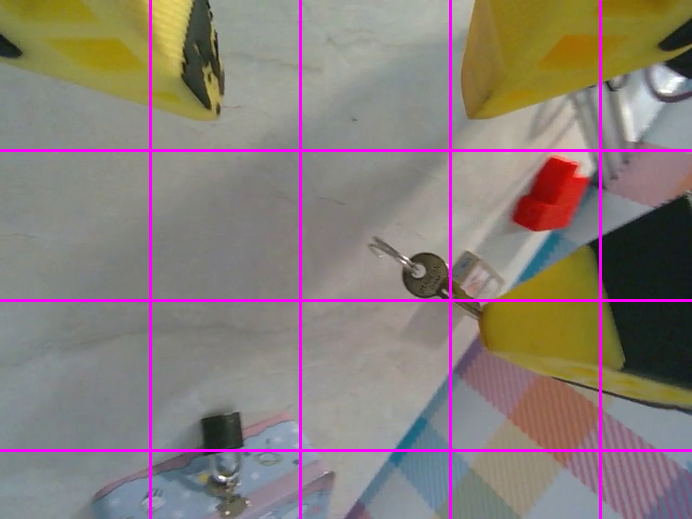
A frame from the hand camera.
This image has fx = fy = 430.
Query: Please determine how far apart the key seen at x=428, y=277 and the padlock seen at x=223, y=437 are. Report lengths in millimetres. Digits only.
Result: 269
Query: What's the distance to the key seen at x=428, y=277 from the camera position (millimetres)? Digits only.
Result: 144
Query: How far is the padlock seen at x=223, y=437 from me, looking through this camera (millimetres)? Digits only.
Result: 337
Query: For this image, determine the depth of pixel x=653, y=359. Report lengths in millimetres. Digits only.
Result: 106
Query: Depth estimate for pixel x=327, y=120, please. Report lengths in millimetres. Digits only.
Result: 284
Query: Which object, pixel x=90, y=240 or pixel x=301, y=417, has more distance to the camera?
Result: pixel x=301, y=417
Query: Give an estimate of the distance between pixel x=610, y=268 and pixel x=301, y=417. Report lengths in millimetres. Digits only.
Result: 368
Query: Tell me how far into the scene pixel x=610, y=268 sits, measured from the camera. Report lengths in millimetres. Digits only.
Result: 115
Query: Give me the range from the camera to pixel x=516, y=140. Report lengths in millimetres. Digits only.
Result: 423
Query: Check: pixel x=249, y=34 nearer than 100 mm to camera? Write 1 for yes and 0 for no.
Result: 0
